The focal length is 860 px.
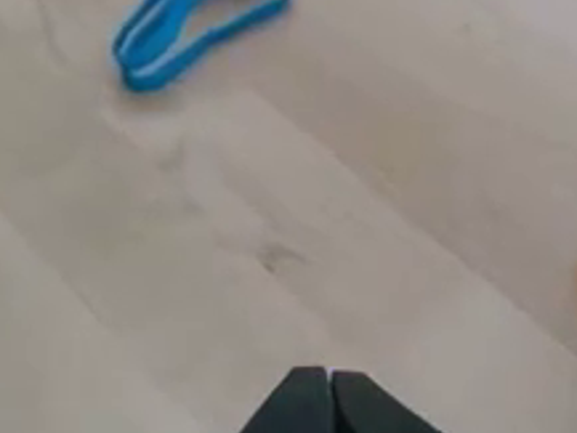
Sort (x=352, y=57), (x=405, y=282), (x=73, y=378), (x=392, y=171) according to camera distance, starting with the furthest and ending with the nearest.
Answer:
1. (x=352, y=57)
2. (x=392, y=171)
3. (x=405, y=282)
4. (x=73, y=378)

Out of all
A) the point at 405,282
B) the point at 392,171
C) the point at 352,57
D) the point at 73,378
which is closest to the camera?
the point at 73,378

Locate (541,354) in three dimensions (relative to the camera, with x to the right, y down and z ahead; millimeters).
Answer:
(72, 40, 246)

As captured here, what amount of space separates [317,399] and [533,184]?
8.08 inches

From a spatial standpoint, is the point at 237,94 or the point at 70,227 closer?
the point at 70,227

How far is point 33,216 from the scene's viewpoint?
26.3 centimetres

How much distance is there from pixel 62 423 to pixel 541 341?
136mm

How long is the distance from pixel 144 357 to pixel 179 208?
5.2 centimetres

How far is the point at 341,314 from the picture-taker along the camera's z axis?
0.250 meters

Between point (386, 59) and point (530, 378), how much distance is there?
0.127 m

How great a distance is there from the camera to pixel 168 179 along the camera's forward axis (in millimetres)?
274

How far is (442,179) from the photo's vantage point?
28.1cm

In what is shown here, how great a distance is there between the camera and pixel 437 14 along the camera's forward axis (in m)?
0.326

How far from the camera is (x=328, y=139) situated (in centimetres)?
28.8

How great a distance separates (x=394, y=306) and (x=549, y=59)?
4.78 inches

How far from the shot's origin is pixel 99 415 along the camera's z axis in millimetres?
227

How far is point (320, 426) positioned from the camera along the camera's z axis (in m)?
0.085

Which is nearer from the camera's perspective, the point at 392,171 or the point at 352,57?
the point at 392,171

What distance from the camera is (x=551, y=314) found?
0.834 feet

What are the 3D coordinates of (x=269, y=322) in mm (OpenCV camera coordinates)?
(-6, 31, 247)

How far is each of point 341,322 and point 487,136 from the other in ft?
0.292

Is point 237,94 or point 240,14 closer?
point 237,94

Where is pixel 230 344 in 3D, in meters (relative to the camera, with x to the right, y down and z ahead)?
(-0.017, 0.036, 0.242)
